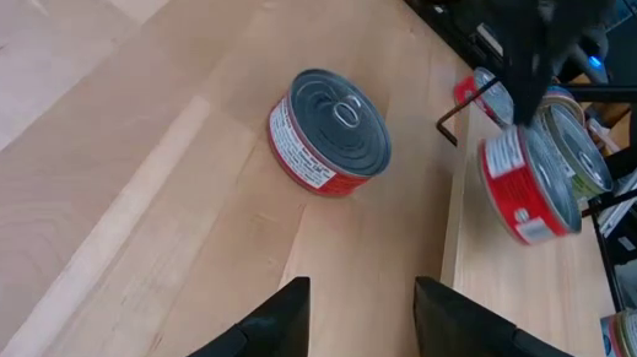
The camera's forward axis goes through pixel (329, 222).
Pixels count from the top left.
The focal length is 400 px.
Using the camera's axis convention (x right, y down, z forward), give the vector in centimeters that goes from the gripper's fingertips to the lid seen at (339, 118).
(-0.4, -9.1, 16.2)
